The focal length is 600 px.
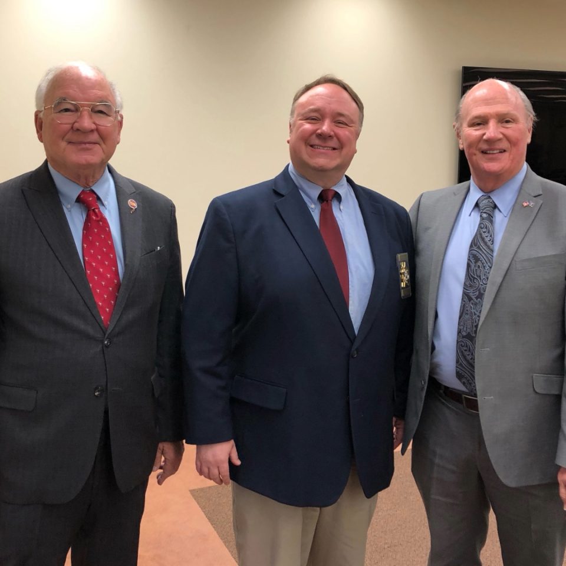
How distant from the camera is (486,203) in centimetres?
184

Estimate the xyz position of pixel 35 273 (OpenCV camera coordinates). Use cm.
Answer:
(-61, -2, 147)

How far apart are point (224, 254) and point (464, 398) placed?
844 mm

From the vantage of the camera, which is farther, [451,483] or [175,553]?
[175,553]

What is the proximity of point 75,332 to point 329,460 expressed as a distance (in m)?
0.77

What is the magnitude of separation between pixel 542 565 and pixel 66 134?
72.2 inches

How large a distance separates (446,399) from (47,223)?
4.18ft

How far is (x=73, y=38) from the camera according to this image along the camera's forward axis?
347cm

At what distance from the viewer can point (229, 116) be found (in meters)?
3.83

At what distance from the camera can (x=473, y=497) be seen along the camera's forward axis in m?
1.88

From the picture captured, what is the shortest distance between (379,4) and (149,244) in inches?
124

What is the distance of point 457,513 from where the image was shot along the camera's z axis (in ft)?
6.23

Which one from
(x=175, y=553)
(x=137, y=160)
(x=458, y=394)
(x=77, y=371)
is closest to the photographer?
(x=77, y=371)

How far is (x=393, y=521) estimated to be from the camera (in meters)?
2.77

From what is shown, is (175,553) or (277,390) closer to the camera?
(277,390)

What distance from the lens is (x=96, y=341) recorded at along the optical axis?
1.52 meters

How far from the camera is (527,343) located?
1693 millimetres

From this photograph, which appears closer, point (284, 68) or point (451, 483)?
point (451, 483)

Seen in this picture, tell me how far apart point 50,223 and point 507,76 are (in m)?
3.78

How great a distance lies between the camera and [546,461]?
173 cm

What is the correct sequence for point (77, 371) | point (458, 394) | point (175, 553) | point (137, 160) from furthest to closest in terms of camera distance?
point (137, 160) → point (175, 553) → point (458, 394) → point (77, 371)

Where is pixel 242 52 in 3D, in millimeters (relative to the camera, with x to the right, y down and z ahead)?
(-261, -1466, 3793)

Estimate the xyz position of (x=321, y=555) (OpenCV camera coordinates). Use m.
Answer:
(0.12, 0.83, 1.82)
